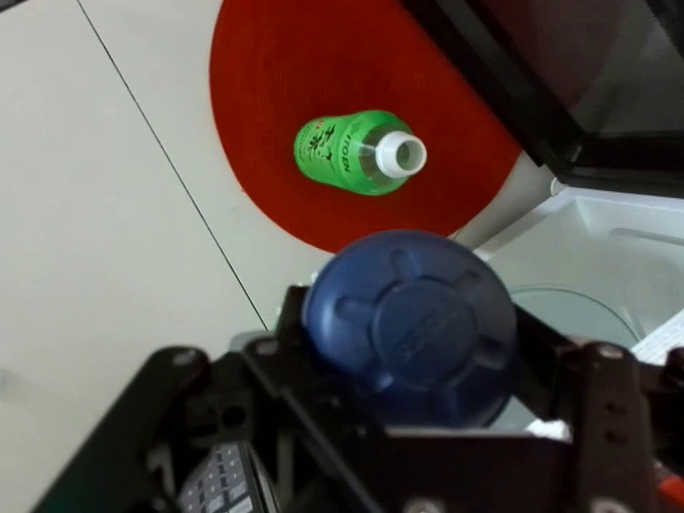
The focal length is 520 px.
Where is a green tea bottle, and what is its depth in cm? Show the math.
Position in the image: (359, 152)
Edge pixels: (360, 112), (360, 193)
Size in pixels = 193 − 112 = 81 px
Real size ≈ 6.1 cm
Depth = focal length × real size ÷ size in pixels = 520 × 6.1 ÷ 81 = 39.2 cm
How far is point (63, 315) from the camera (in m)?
0.52
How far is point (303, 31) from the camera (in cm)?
51.8
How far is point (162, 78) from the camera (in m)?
0.50
